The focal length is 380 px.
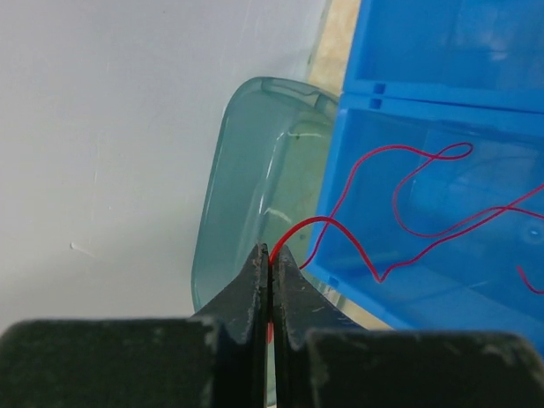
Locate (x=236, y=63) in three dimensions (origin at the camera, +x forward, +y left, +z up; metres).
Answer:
(0.479, 0.045, 0.178)

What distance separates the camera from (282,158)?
539 mm

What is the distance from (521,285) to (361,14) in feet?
0.794

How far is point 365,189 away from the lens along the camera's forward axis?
13.16 inches

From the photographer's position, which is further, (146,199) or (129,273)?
(129,273)

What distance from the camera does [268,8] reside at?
18.42 inches

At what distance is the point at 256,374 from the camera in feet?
0.161

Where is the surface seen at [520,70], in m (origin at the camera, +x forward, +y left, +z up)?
(0.294, -0.194, 0.104)

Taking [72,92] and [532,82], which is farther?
[72,92]

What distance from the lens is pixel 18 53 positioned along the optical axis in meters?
0.357

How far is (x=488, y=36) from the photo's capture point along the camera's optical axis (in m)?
0.313

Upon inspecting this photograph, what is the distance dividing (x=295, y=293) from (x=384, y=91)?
0.708ft

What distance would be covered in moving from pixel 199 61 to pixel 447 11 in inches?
10.69

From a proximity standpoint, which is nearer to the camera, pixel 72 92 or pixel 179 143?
pixel 72 92

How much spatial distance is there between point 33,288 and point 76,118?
0.223 m

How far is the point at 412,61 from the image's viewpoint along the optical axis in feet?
0.996

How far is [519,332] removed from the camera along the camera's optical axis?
27.6cm
